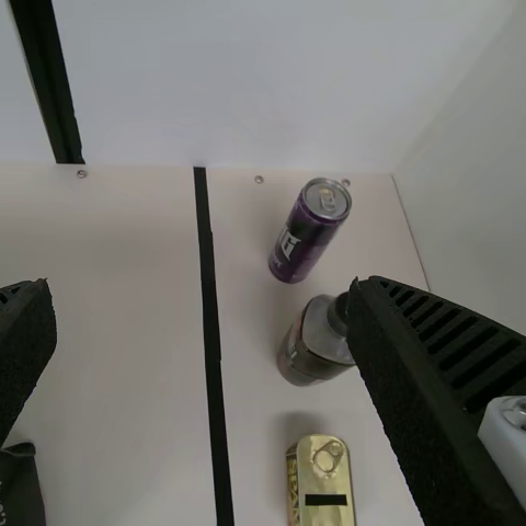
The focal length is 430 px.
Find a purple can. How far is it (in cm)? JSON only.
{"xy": [322, 205], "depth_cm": 45.3}
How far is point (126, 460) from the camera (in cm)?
44.3
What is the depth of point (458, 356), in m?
0.08
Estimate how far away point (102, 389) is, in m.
0.47
